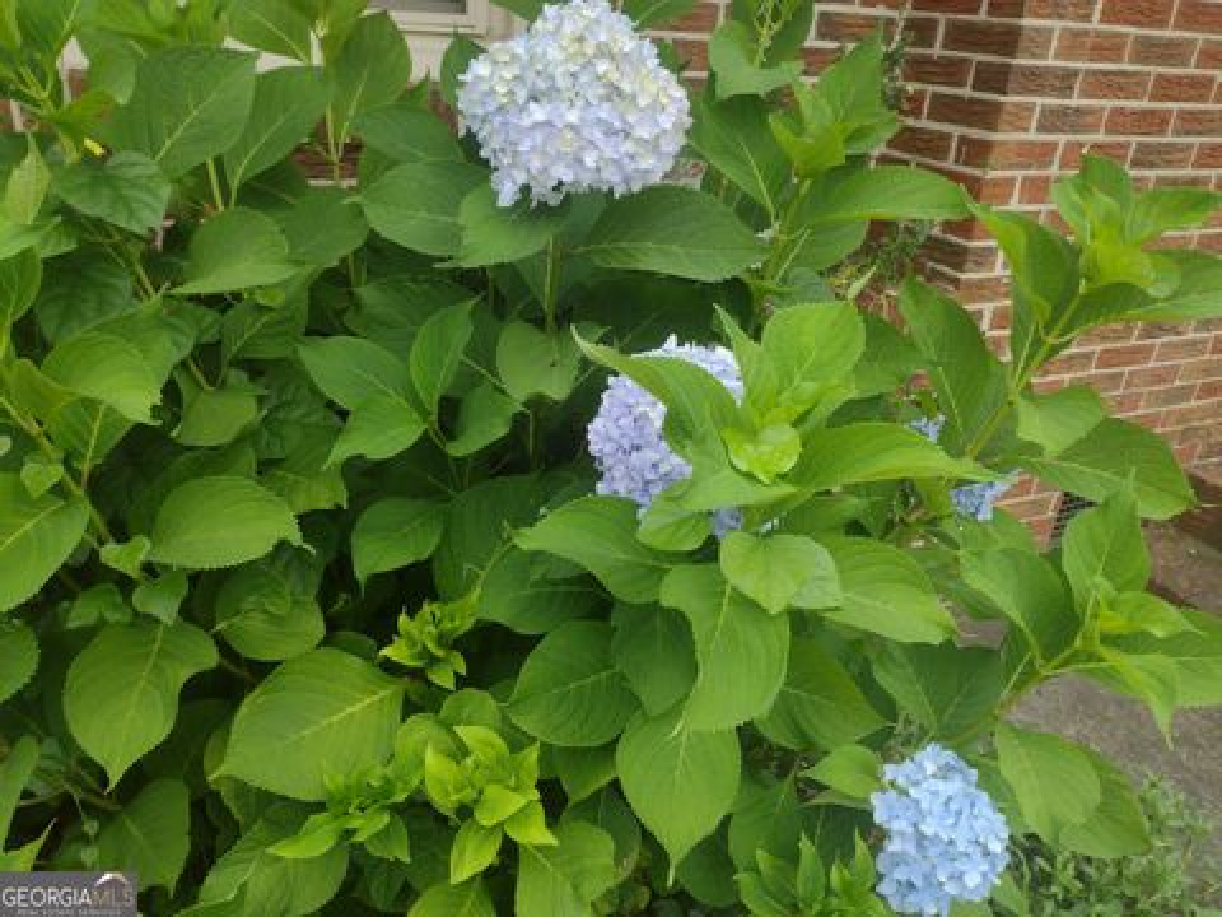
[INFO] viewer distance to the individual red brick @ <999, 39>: 2.440 meters.
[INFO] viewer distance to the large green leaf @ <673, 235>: 1.399 meters.
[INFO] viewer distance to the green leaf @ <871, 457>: 1.168 meters.
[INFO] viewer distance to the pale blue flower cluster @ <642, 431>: 1.251 meters.
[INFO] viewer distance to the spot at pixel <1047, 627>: 1.338 meters.
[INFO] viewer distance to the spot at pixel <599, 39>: 1.313 meters.
